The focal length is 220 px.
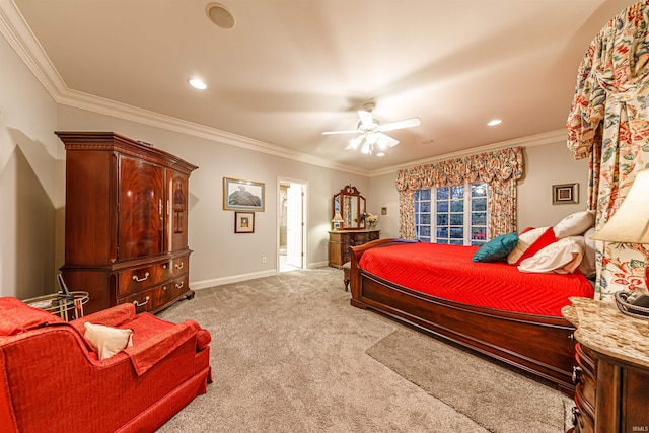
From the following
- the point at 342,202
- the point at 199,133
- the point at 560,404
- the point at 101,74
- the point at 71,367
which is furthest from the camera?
the point at 342,202

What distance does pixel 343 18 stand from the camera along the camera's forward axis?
1.61 meters

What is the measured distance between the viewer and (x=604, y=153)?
1.29 metres

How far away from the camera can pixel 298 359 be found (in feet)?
6.08

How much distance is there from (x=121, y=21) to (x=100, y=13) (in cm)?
11

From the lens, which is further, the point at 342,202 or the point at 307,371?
the point at 342,202

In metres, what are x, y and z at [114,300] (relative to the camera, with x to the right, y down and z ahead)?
(-2.04, 0.81, 2.13)

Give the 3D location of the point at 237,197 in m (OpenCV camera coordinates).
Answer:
(-1.57, -0.35, 3.98)

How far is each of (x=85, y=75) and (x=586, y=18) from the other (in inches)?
175

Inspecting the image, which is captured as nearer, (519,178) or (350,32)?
(350,32)

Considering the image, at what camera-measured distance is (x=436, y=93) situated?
2.54 metres

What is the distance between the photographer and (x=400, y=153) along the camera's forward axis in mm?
4770

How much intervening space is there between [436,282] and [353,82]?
7.27 ft

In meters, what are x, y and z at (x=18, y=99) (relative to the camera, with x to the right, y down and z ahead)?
(-2.59, -0.99, 1.87)

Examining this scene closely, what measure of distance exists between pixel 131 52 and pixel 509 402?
4.01 metres

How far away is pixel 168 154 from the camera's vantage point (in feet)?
8.68

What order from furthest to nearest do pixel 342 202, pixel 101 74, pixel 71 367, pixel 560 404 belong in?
1. pixel 342 202
2. pixel 101 74
3. pixel 560 404
4. pixel 71 367

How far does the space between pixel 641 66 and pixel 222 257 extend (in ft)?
15.1

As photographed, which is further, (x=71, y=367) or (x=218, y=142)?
(x=218, y=142)

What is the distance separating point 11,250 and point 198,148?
7.52 feet

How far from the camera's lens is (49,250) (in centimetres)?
241

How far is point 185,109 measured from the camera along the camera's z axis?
297 centimetres

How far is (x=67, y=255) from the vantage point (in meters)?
2.13
